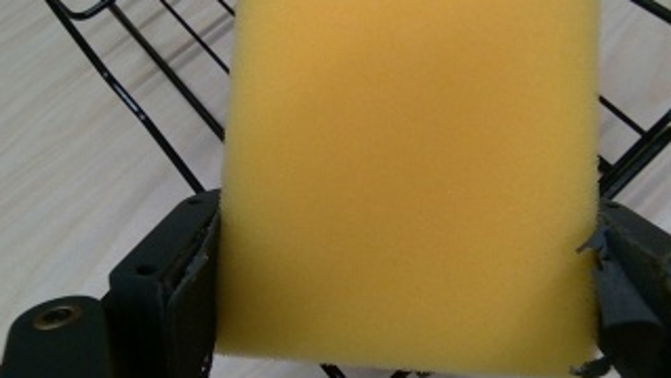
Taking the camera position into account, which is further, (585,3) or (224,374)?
(224,374)

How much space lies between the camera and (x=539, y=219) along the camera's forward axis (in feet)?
0.260

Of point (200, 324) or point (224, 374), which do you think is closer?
point (200, 324)

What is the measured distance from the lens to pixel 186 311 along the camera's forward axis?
0.071 m

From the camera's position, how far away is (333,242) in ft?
0.267

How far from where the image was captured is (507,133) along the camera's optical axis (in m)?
0.080

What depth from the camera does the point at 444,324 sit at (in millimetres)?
79

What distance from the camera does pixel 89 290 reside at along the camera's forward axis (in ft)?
0.634

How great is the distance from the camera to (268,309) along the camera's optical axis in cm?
8.3

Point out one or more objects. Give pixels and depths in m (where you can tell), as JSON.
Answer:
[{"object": "black wire basket", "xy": [659, 43]}, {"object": "yellow-orange sponge", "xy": [415, 154], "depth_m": 0.081}]

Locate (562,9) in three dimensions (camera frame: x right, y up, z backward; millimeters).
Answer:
(41, 33, -81)

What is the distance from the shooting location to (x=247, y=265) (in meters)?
0.084

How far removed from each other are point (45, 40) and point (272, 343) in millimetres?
243

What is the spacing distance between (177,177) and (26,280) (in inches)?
3.03

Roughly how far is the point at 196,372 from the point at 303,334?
19 millimetres

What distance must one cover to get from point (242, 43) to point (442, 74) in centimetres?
3.8

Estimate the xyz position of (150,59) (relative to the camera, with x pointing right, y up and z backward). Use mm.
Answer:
(-93, 65, -233)

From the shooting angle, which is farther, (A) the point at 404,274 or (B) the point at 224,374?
(B) the point at 224,374
